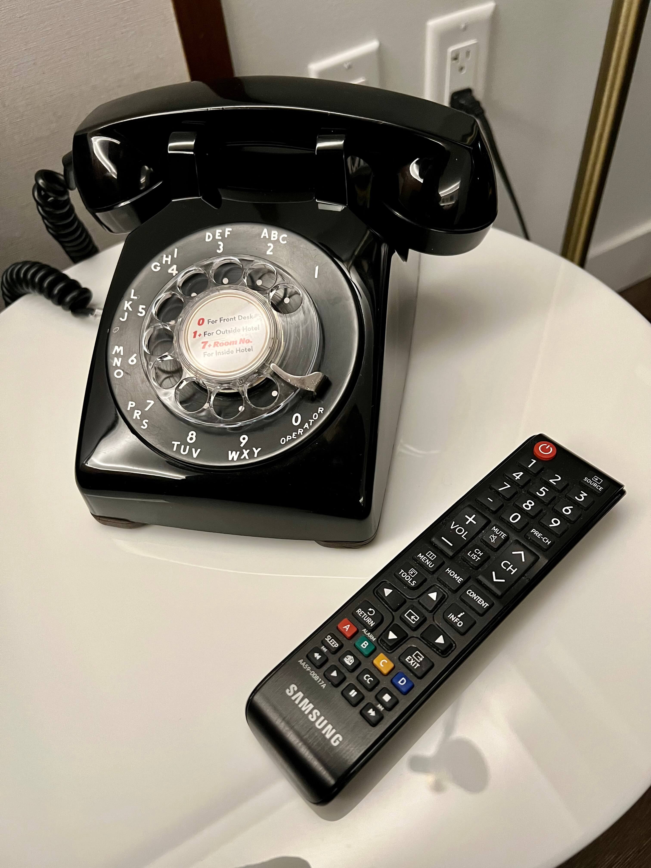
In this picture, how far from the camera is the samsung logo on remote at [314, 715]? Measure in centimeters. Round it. about 41 centimeters
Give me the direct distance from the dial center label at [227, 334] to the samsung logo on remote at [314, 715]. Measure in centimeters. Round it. about 18 centimeters
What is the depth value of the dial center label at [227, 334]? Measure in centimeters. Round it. about 48 centimeters
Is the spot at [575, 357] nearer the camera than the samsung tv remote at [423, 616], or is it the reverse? the samsung tv remote at [423, 616]
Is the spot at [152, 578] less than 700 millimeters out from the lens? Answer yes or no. yes
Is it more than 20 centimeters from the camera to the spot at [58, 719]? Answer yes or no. yes
